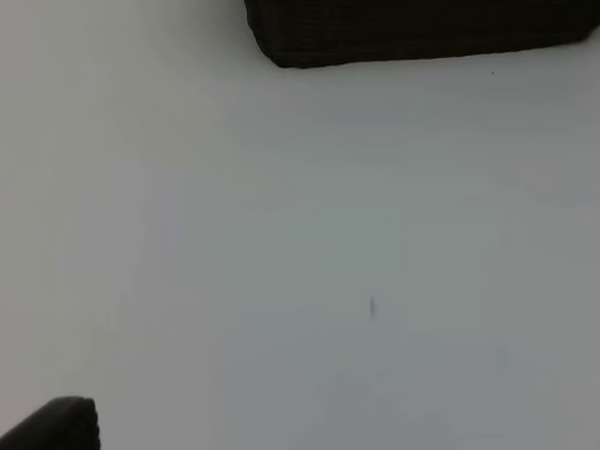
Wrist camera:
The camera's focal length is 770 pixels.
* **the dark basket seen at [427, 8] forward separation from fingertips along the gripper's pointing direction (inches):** 15.6
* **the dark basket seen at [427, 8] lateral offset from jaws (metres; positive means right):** 0.058
